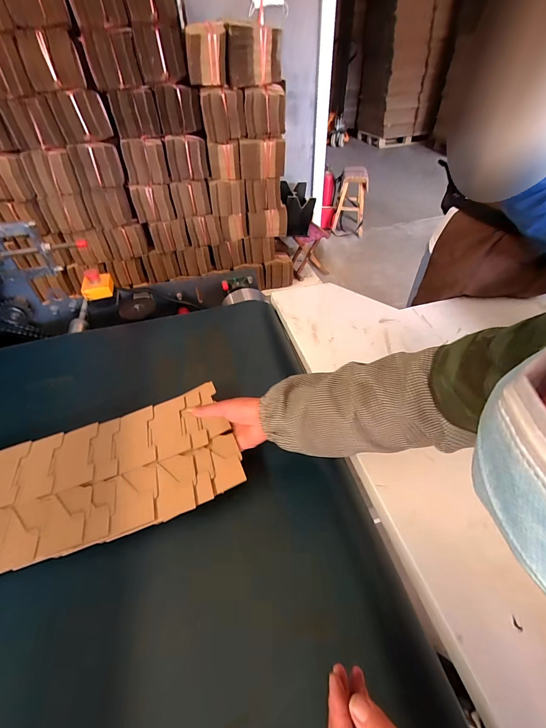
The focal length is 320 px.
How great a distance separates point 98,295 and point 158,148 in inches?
51.94

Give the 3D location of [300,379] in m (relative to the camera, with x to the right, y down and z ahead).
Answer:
(0.041, 0.022, 0.468)

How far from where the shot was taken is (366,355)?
73.9cm

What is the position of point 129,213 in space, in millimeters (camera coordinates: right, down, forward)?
(-859, -898, 1891)

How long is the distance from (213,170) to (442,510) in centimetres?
211.5

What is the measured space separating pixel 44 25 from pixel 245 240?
4.439ft

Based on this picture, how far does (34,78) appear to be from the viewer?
1388 mm

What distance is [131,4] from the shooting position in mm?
1293

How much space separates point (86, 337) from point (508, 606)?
36.65 inches

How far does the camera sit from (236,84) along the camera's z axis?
169.0 centimetres

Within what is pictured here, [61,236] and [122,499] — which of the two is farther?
[61,236]

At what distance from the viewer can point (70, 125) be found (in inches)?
60.92

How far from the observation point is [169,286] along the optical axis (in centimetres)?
104.8

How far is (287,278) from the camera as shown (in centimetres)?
253.1

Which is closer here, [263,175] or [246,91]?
[246,91]

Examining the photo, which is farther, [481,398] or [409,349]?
[409,349]

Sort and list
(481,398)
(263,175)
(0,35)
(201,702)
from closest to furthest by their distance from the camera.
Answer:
(481,398)
(201,702)
(0,35)
(263,175)

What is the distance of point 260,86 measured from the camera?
1764mm

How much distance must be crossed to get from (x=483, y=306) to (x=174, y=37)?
6.198 feet

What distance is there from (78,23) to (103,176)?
57.7 centimetres

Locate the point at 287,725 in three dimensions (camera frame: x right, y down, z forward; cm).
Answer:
(1.6, 41.4, 36.3)

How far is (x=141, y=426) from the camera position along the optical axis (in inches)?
22.07

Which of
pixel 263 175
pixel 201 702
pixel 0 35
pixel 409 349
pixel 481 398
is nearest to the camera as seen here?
pixel 481 398
